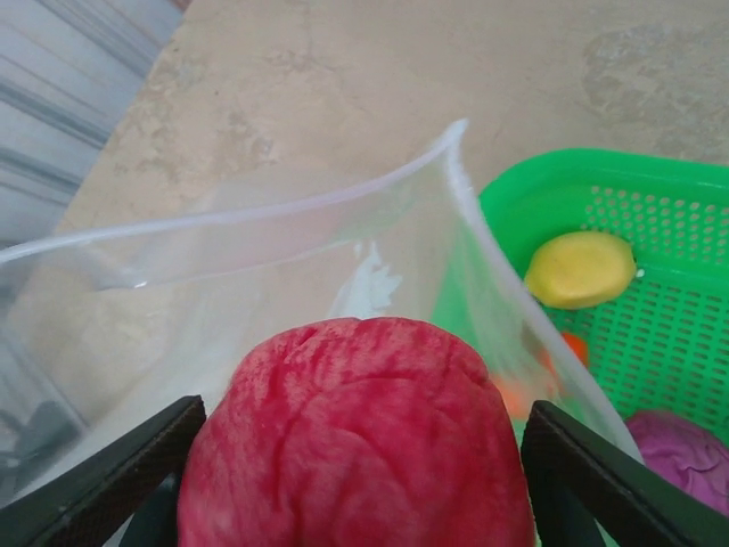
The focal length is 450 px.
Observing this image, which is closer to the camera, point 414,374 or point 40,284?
point 414,374

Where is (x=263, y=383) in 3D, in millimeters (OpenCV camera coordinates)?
(-19, 22, 87)

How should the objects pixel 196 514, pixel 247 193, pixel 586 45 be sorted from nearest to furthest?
pixel 196 514
pixel 586 45
pixel 247 193

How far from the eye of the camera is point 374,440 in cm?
7.3

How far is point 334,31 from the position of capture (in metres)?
0.459

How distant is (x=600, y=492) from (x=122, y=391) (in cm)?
50.8

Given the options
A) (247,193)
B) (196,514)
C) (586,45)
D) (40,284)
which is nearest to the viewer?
(196,514)

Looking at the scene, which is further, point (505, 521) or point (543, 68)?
point (543, 68)

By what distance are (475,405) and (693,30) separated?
1.323ft

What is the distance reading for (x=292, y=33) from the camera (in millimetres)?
479

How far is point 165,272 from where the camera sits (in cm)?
47.9

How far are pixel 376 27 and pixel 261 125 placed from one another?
15.2cm

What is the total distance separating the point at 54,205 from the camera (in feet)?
2.018

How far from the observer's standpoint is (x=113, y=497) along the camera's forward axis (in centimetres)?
6.4

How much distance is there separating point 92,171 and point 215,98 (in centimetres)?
19.1

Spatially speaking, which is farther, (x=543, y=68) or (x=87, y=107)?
(x=87, y=107)

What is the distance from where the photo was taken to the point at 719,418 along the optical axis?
28.7 cm

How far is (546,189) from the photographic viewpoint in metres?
0.273

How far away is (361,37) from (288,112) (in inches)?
4.10

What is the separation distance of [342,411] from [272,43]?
19.65 inches

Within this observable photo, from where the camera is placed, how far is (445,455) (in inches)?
2.91

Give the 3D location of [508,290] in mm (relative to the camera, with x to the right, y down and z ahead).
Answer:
(106, 14, 325)

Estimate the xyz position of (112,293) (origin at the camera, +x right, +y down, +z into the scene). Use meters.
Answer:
(-0.281, 0.026, 0.503)
